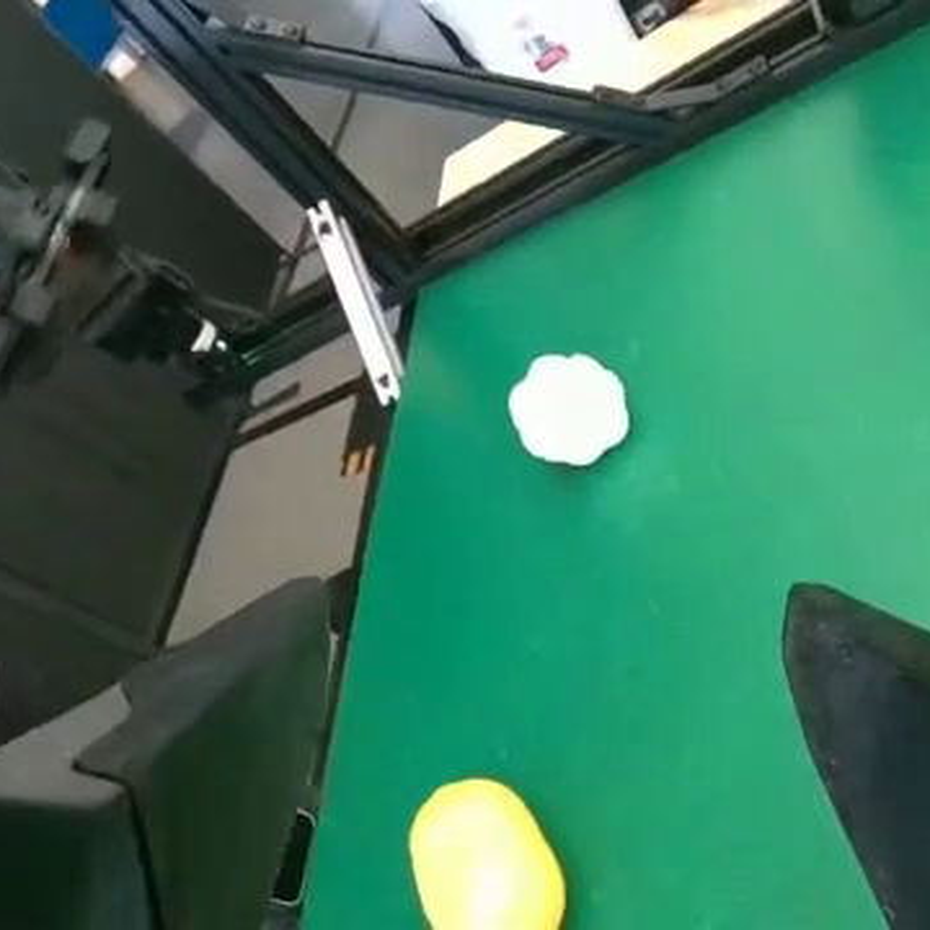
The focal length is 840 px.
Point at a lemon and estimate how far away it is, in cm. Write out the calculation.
Position in the image: (484, 853)
Endpoints: (412, 853), (554, 853)
Apparent size = 554 - 412 = 142 px
True size ≈ 5.4 cm
Depth = focal length · true size / apparent size = 840 · 5.4 / 142 = 31.9 cm
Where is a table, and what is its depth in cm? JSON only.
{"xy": [794, 388], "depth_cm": 39.3}
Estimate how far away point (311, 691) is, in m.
0.097
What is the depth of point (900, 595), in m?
0.311
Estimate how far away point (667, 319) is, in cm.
47.4
